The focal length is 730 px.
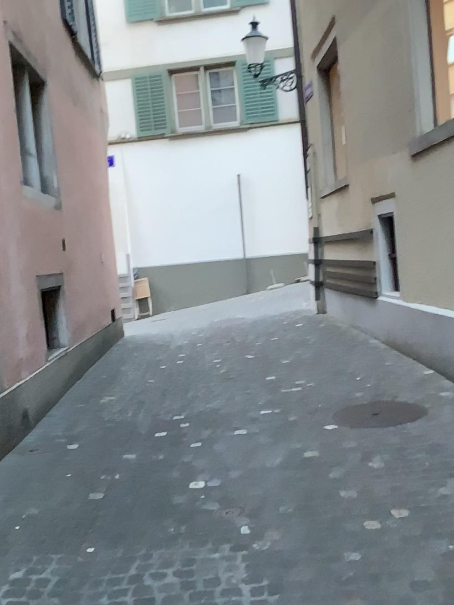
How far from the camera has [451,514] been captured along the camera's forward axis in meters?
3.43

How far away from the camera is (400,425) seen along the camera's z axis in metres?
4.89

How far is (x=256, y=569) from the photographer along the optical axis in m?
3.13

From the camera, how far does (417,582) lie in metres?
2.85

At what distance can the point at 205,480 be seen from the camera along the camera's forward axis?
4309 mm

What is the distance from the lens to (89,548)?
3.48m

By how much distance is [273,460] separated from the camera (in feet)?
14.8

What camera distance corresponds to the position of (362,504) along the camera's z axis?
3.67m

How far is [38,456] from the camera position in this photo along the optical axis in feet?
16.1
